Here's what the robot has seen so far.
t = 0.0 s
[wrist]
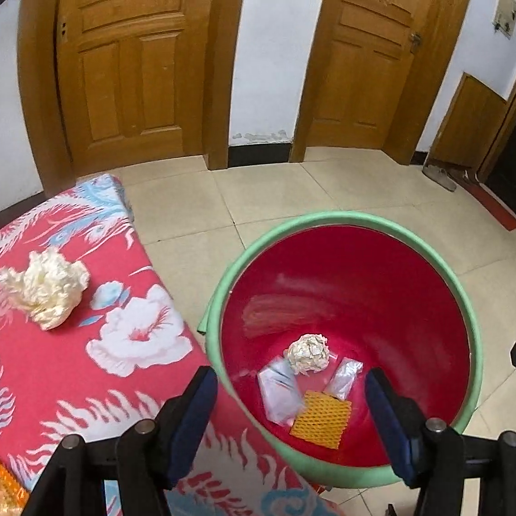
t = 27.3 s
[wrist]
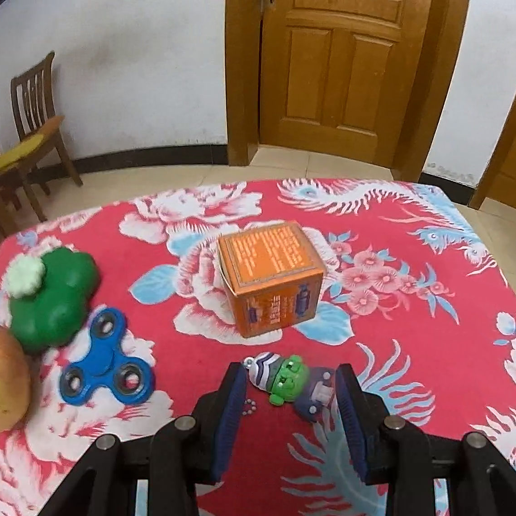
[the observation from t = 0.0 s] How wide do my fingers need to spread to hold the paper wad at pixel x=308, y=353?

roughly 0.065 metres

